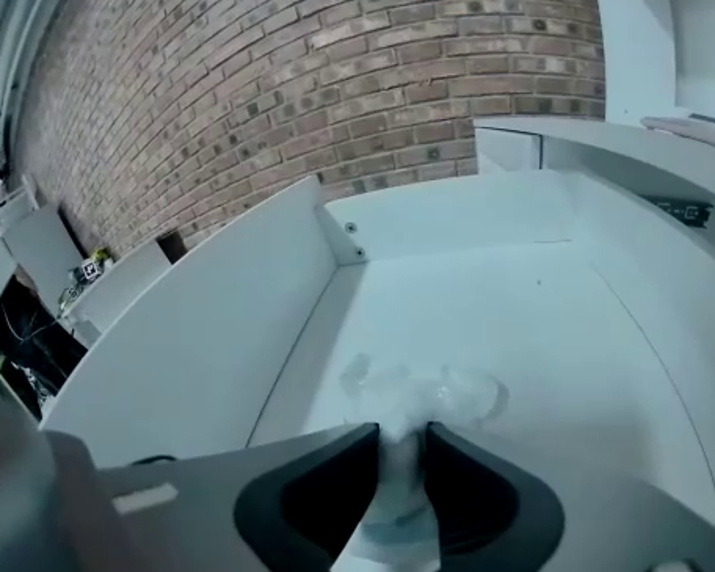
Locate an open white drawer and estimate the distance from the camera (cm). Answer: (220, 343), 15.1 centimetres
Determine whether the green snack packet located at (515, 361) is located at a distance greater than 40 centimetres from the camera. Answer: This image doesn't seem to have a green snack packet in it.
Are the camera and the point at (591, 237) more than 7.6 centimetres apart? Answer: yes
Find the distance between the point at (265, 278) and the camera. Report lengths in cm. Answer: It's 19.9 centimetres away.
